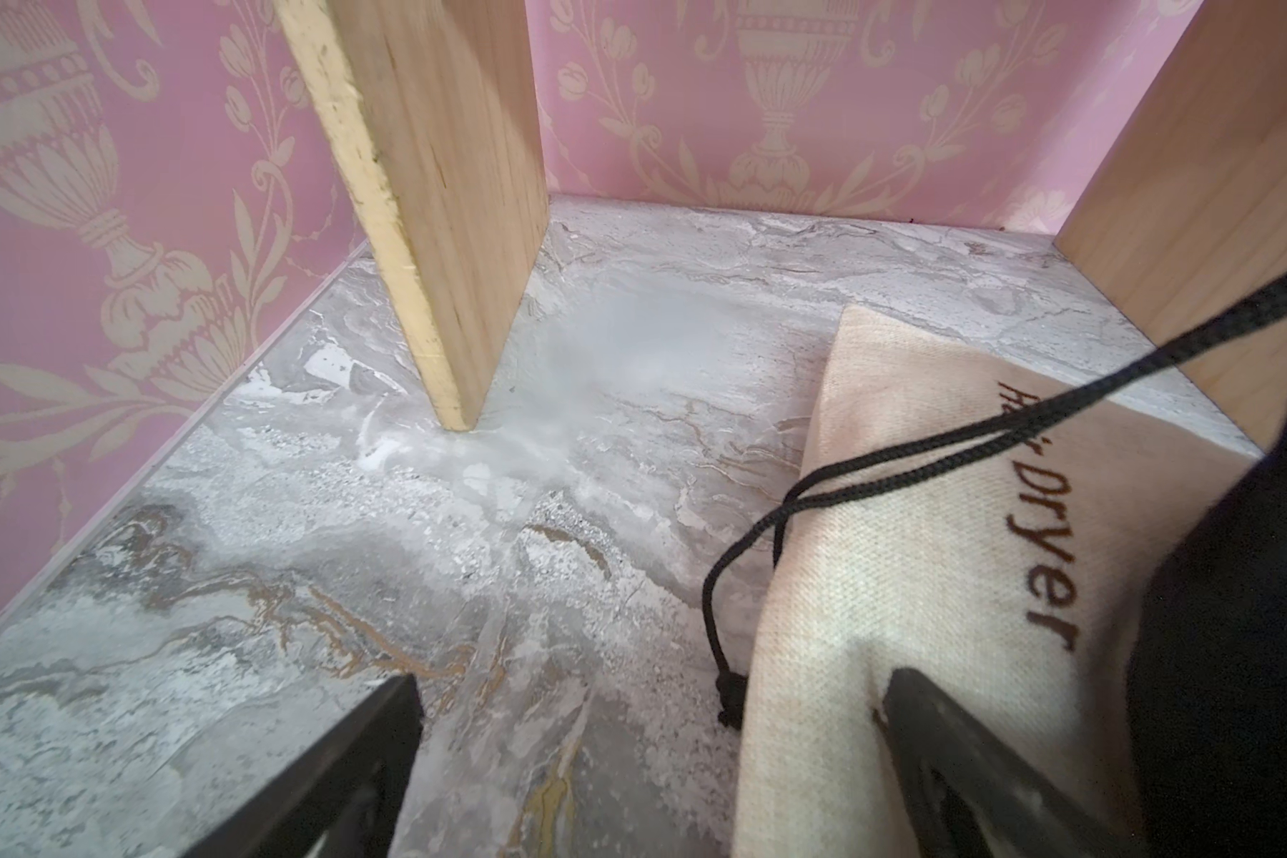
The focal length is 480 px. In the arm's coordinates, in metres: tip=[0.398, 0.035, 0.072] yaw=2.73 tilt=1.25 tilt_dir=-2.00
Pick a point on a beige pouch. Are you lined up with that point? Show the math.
Beige pouch: at (977, 576)
Where the gripper would land if lowered vertically: (644, 768)
Offset right in the picture ≈ 0.072 m
Offset up in the picture ≈ 0.022 m
Picture right, in the arm's axes = (cos(yaw), sin(yaw)) = (cos(2.73), sin(2.73)) = (-0.916, 0.400)
Picture up, in the arm's axes = (-sin(yaw), cos(yaw)) = (-0.400, -0.916)
Move = offset right × picture right + offset up × picture up = 0.072 × (-0.916, 0.400) + 0.022 × (-0.400, -0.916) = (-0.075, 0.009) m
Target = tip + move = (0.398, 0.035) + (-0.075, 0.009) = (0.323, 0.044) m
Length of the move = √((-0.075)² + 0.009²) = 0.076 m
Lined up (within 0.02 m)? 0.076 ≥ 0.02, so no
